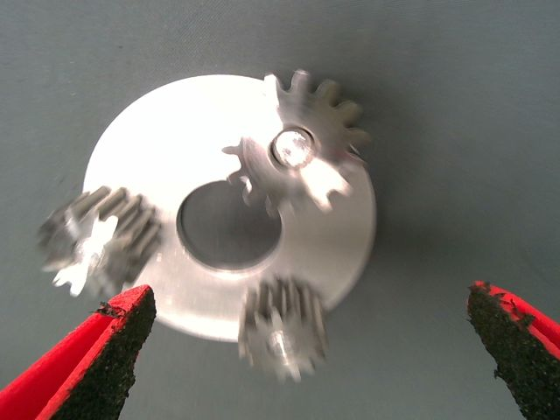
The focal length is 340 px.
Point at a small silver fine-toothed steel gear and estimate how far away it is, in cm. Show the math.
Location: (283, 334)
Edges: (280, 379), (286, 280)
Apparent span = √((286 − 280)² + (379 − 280)²) = 99 px
Actual span ≈ 4.4 cm
Distance from the camera = focal length × actual span ÷ apparent span = 340 × 4.4 ÷ 99 = 15.1 cm
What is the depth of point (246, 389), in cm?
20.4
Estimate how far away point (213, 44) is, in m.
0.134
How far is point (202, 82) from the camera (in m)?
0.135
